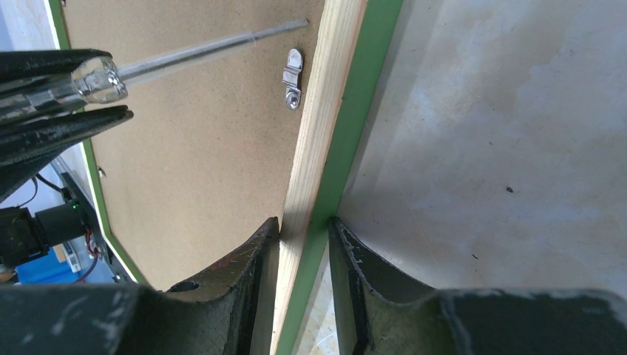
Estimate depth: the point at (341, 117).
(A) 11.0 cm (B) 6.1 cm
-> A
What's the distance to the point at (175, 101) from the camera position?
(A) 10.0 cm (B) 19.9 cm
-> B
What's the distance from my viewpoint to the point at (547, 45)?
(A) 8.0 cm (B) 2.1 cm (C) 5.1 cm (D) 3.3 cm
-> A
